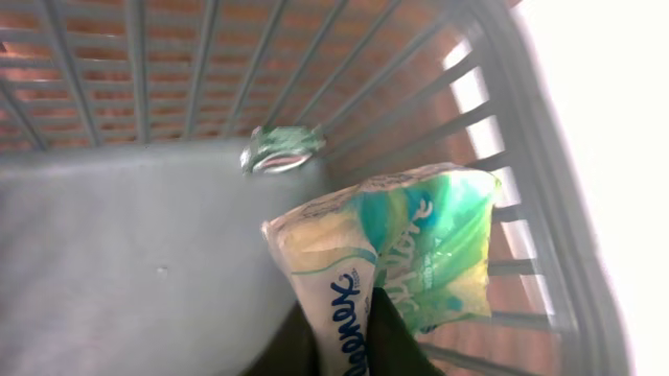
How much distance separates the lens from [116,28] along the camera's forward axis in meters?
0.18

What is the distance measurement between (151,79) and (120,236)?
15.0 centimetres

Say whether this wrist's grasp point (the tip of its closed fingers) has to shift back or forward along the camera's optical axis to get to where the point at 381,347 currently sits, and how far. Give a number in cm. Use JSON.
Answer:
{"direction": "back", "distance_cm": 3.1}

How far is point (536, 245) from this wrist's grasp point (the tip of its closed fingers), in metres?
0.17

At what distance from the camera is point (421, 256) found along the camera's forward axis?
9.5 cm

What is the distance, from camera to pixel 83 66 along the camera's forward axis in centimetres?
19.5

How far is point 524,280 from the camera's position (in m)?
0.22

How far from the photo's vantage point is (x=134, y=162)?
310mm

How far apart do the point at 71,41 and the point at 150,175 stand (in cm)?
15.8

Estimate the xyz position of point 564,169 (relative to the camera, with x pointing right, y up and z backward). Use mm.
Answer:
(135, 11, -199)

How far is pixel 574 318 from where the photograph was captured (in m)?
0.20

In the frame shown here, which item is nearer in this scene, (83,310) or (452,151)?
(452,151)

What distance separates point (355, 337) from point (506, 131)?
18.7cm

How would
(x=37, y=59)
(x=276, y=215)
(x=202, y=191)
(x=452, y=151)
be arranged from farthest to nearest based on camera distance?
(x=276, y=215) > (x=202, y=191) > (x=452, y=151) > (x=37, y=59)

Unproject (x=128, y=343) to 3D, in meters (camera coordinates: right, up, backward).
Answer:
(-0.175, -0.129, -0.281)

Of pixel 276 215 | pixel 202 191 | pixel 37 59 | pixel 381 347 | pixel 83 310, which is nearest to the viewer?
pixel 381 347

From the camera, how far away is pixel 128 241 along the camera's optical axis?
0.30m

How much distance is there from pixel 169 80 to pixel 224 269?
18.1 centimetres

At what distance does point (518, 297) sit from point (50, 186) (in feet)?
1.21

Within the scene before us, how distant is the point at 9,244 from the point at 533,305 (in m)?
0.38

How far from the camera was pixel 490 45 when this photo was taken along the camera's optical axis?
0.21 meters

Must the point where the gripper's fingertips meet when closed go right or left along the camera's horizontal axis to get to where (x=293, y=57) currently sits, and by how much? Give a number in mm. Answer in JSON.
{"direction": "left", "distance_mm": 30}

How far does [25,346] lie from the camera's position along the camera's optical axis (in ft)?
0.83

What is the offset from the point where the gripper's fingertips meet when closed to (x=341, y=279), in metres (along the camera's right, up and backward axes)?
(0.002, 0.014, 0.021)

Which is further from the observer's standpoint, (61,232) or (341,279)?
(61,232)

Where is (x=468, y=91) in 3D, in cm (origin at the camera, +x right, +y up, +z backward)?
(9.0, 6.6, -23.1)

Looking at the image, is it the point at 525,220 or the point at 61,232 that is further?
the point at 61,232
